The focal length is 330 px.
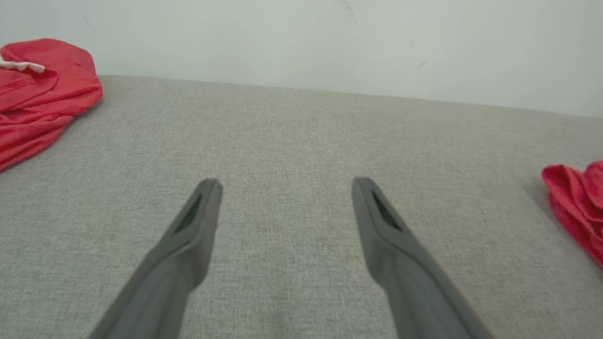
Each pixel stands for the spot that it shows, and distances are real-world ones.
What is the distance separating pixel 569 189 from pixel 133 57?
2.016ft

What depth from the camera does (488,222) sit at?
247mm

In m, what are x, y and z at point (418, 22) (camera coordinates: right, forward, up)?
(0.202, 0.560, 0.253)

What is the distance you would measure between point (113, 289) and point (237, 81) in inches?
18.68

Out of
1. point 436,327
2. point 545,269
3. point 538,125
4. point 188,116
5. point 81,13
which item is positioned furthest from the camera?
point 81,13

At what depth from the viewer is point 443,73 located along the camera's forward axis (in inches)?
24.60

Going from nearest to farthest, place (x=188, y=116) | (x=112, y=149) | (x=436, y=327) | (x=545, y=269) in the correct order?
(x=436, y=327) < (x=545, y=269) < (x=112, y=149) < (x=188, y=116)

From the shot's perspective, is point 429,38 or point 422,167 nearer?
point 422,167

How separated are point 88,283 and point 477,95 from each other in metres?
0.704

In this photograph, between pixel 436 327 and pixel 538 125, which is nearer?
pixel 436 327

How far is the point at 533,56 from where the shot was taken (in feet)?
2.039

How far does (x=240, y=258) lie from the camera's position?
0.645ft

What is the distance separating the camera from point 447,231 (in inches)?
9.24

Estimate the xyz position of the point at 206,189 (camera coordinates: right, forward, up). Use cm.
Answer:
(-2.8, 9.7, -0.6)

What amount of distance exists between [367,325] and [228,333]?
70 millimetres

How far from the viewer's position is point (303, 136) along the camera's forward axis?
30.5 centimetres

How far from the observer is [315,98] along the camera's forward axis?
38.1 cm

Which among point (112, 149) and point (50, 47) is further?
point (50, 47)

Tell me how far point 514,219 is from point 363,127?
14.6 cm

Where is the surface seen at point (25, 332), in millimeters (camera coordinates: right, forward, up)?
(-131, 152, -78)

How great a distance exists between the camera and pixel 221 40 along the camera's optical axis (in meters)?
0.543

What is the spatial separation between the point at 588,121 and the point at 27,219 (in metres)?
0.623

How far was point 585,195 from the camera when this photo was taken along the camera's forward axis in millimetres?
260
